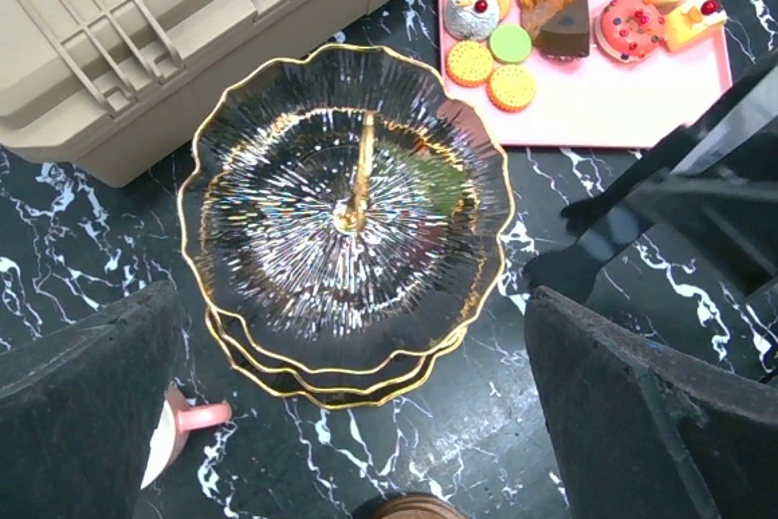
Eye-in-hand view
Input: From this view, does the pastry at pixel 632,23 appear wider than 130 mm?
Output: No.
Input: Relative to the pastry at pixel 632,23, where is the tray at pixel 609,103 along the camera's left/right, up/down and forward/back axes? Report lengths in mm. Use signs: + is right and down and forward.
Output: -22, +82, +5
